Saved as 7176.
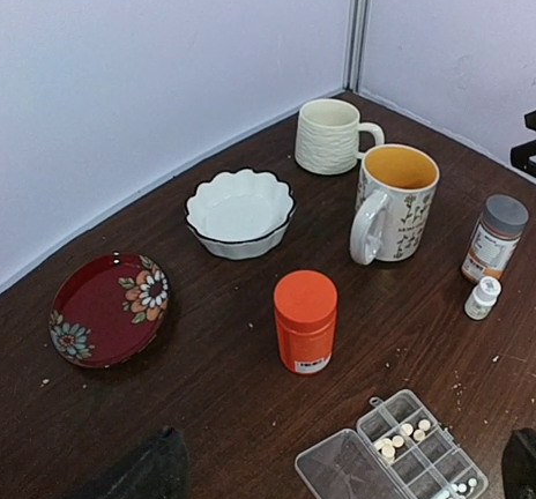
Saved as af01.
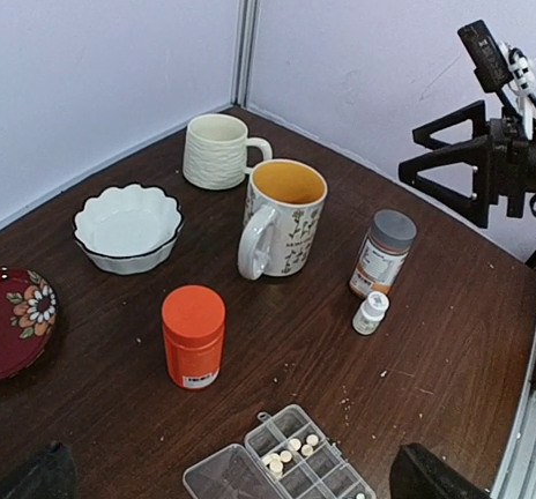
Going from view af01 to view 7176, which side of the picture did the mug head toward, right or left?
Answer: right
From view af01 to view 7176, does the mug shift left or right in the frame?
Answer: right
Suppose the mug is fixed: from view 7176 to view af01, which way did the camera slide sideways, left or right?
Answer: right
